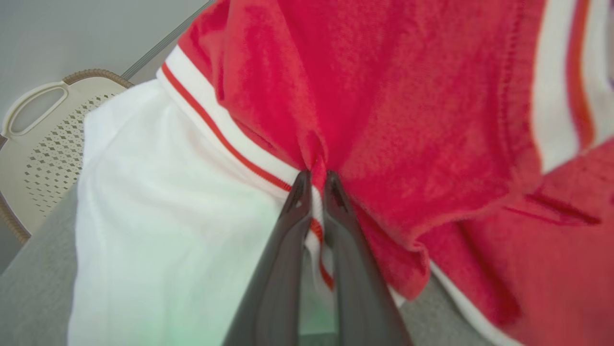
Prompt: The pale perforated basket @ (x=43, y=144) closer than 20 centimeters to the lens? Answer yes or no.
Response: no

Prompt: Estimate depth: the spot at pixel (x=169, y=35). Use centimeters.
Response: 48.8

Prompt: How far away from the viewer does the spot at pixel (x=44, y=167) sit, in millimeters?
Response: 420

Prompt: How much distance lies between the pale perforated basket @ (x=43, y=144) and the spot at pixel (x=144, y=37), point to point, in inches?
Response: 10.8

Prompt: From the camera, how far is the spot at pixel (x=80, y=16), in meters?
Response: 0.350

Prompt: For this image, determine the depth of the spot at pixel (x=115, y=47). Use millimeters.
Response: 422

